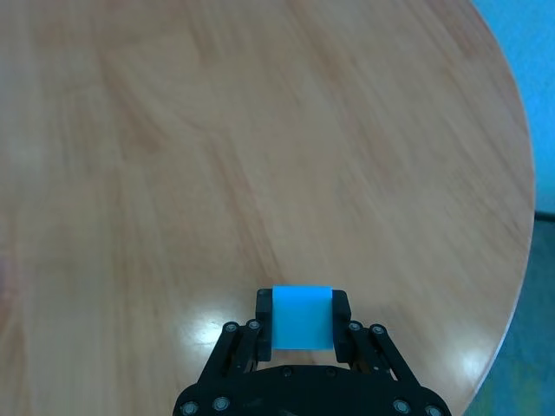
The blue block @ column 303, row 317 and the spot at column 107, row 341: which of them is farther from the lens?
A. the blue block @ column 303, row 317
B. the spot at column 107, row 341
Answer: B. the spot at column 107, row 341
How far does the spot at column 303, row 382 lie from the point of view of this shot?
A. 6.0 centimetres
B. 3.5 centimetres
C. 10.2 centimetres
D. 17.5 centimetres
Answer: C. 10.2 centimetres
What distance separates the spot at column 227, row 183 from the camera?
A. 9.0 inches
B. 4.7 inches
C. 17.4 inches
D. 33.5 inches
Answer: A. 9.0 inches
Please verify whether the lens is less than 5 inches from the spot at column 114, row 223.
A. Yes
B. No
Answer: B. No
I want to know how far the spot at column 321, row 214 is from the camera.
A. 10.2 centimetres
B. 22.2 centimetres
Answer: B. 22.2 centimetres
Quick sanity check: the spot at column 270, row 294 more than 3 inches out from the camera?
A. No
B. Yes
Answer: B. Yes
